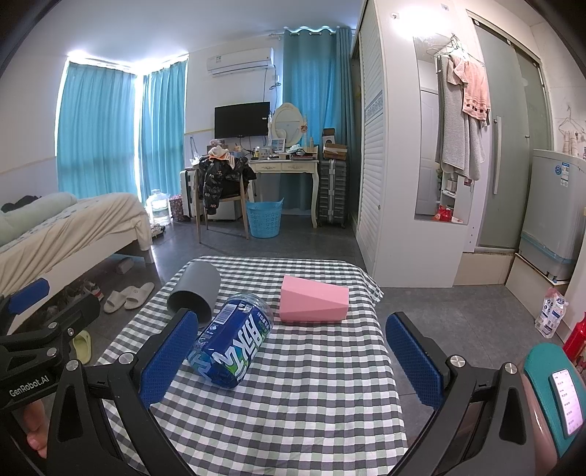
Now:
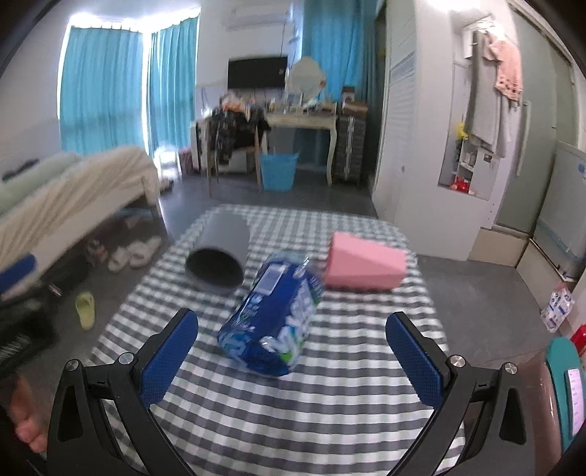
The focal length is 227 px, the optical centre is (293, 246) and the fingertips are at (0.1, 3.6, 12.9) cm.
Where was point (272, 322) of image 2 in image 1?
[223, 343]
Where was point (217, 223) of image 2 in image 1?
[193, 271]
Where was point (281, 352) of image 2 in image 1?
[227, 364]
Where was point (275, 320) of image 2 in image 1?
[225, 342]
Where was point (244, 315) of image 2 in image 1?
[202, 338]
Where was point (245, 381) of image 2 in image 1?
[208, 392]
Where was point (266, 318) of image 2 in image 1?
[219, 341]
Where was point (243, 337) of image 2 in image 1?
[208, 358]
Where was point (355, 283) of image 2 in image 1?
[304, 318]
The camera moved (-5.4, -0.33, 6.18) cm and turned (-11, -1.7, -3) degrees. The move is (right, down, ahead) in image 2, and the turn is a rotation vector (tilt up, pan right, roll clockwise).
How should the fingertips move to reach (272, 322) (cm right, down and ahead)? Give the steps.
Same point in image 1: (223, 343)
Lens distortion: too large to triangulate
Depth by eye ≈ 16.0 cm
Right of the camera ≈ -1.5 cm
Down from the camera ≈ 5.6 cm
Offset = (right, down, depth) − fingertips = (-1.5, 5.6, 16.0) − (0.1, 3.6, 12.9) = (-1.6, 2.0, 3.1) cm
Between the fingers? no
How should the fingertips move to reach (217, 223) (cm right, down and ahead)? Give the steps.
Same point in image 1: (193, 271)
Lens distortion: too large to triangulate
Depth by eye ≈ 27.8 cm
Right of the camera ≈ -9.7 cm
Down from the camera ≈ -2.9 cm
Offset = (right, down, depth) − fingertips = (-9.7, -2.9, 27.8) − (0.1, 3.6, 12.9) = (-9.8, -6.5, 14.9) cm
Between the fingers? no
